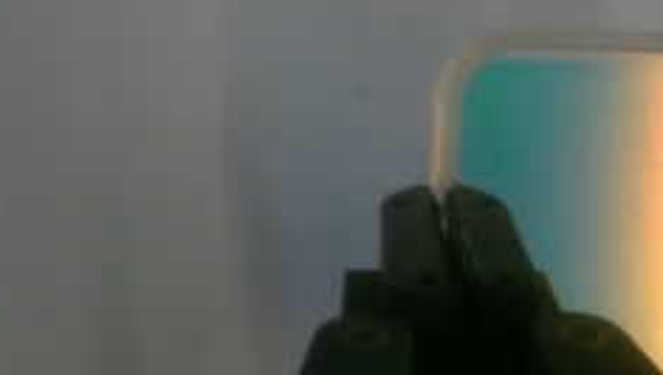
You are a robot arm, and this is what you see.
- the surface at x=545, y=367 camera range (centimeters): 6
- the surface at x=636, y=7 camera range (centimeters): 21
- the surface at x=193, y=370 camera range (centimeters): 15
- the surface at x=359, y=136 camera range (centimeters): 16
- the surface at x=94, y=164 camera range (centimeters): 14
